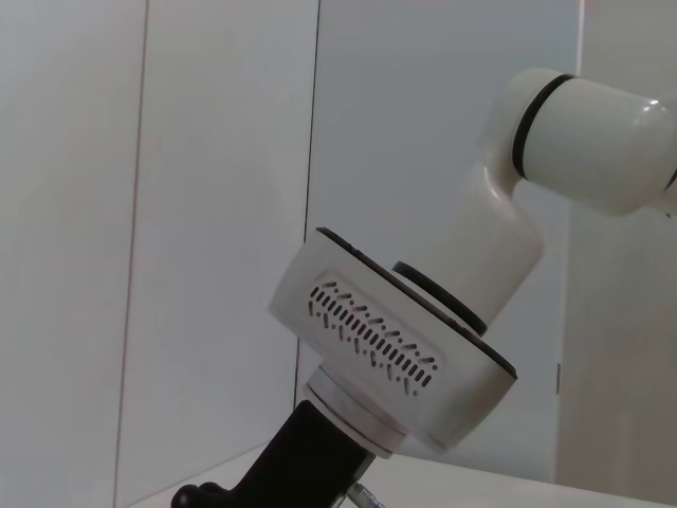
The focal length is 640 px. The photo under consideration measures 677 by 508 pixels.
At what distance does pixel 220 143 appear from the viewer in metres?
0.833

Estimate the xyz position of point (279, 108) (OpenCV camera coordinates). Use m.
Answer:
(-0.078, -0.223, 0.970)

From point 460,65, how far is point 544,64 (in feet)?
0.392

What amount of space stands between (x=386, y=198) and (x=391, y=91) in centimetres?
16.7

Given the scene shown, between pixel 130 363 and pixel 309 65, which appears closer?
pixel 130 363

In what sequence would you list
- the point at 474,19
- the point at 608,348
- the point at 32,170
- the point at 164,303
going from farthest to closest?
the point at 608,348, the point at 474,19, the point at 164,303, the point at 32,170

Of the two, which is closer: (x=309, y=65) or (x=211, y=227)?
(x=211, y=227)

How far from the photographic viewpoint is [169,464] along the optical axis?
0.769 m

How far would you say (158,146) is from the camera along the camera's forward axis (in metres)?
0.721

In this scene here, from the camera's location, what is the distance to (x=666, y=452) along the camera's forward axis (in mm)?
1591

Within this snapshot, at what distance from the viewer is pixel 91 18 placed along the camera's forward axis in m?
0.623

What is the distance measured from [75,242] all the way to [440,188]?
22.04 inches

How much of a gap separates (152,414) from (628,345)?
4.283 ft

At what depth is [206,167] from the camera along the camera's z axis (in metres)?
0.806

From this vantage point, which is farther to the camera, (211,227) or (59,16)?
(211,227)

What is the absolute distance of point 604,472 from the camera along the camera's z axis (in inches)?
61.49

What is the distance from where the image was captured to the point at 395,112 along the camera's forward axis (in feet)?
3.322

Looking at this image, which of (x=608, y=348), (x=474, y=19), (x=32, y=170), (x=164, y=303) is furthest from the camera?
(x=608, y=348)

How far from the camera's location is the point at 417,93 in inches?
39.38

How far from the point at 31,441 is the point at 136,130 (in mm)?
324

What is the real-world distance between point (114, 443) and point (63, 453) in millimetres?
70

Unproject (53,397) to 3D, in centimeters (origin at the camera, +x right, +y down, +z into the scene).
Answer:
(-25.7, 13.0, 60.3)

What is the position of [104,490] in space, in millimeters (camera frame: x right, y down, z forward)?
(-234, 241, 670)
